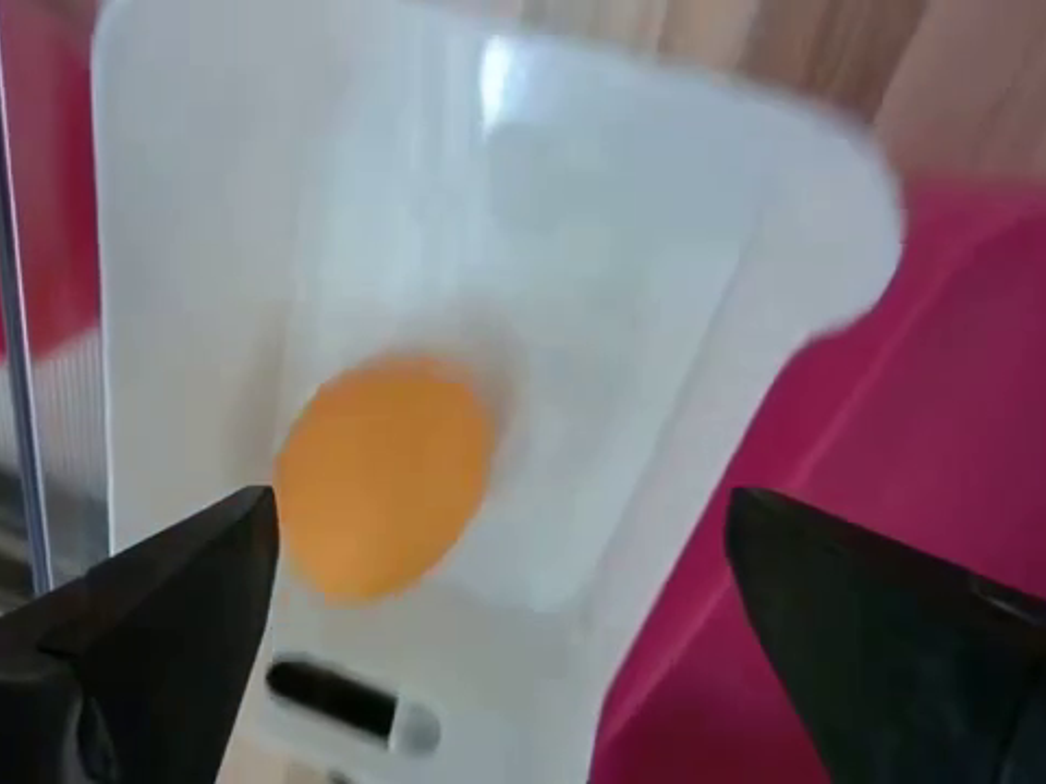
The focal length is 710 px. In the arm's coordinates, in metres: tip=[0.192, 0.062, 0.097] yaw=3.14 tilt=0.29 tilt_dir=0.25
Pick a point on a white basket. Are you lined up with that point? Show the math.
White basket: at (648, 284)
Going straight down, the gripper lands at: (577, 320)
Gap right in the image ≈ 0.019 m
Gap up in the image ≈ 0.012 m
Image right, in the arm's axes = (cos(yaw), sin(yaw)) = (cos(3.14), sin(3.14)) = (-1.000, 0.002)
Image up, in the arm's axes = (-sin(yaw), cos(yaw)) = (-0.002, -1.000)
Move = gap right · image right + gap up · image up = 0.019 · (-1.000, 0.002) + 0.012 · (-0.002, -1.000) = (-0.019, -0.012) m
Target = tip + move = (0.192, 0.062) + (-0.019, -0.012) = (0.173, 0.050) m
Distance to move = √((-0.019)² + (-0.012)²) = 0.022 m
Lined up (within 0.02 m)? 0.022 ≥ 0.02, so no
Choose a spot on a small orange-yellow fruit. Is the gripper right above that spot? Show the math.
Small orange-yellow fruit: at (384, 473)
Going straight down, the gripper lands at: (577, 320)
Gap right in the image ≈ -0.044 m
Gap up in the image ≈ -0.033 m
Image right, in the arm's axes = (cos(yaw), sin(yaw)) = (cos(3.14), sin(3.14)) = (-1.000, 0.002)
Image up, in the arm's axes = (-sin(yaw), cos(yaw)) = (-0.002, -1.000)
Move = gap right · image right + gap up · image up = -0.044 · (-1.000, 0.002) + (-0.033) · (-0.002, -1.000) = (0.044, 0.033) m
Target = tip + move = (0.192, 0.062) + (0.044, 0.033) = (0.236, 0.095) m
Distance to move = √(0.044² + 0.033²) = 0.055 m
Lined up (within 0.02 m)? 0.055 ≥ 0.02, so no
